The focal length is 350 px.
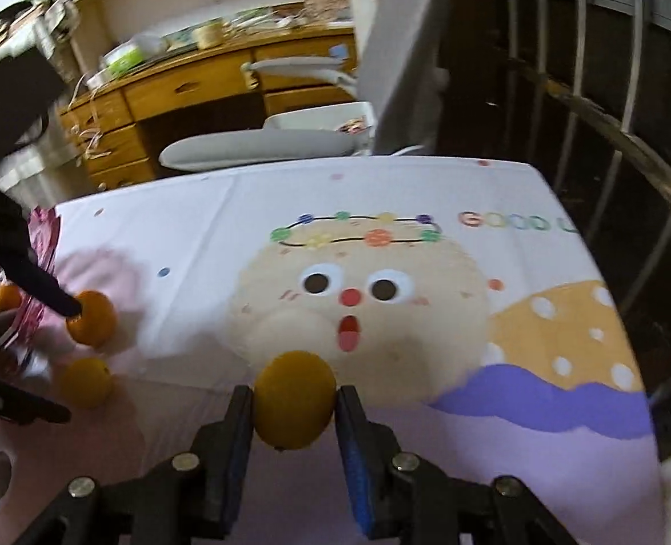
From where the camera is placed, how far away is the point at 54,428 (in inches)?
6.35

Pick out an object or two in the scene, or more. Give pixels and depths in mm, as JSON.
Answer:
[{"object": "smooth printed tablecloth", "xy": [191, 209], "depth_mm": 321}]

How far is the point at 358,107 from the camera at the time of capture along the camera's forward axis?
75.4cm

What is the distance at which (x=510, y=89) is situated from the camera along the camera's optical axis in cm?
57.2

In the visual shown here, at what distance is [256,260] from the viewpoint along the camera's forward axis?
0.837 feet

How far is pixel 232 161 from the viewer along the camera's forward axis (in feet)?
1.206

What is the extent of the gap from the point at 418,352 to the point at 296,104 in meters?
1.029

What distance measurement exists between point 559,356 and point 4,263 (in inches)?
12.30

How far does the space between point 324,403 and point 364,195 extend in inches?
8.81

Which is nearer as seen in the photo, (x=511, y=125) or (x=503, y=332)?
(x=503, y=332)

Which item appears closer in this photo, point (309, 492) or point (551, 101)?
point (309, 492)

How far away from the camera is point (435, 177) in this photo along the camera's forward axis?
0.317 metres

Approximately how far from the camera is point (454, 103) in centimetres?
65.4

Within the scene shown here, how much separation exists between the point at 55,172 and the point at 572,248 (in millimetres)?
1639

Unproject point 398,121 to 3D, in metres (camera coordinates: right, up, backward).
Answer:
(0.088, 0.203, -0.437)

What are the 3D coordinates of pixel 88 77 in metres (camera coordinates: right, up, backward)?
(-1.037, 0.902, -1.079)

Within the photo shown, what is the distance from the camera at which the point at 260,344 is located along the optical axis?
0.201 meters
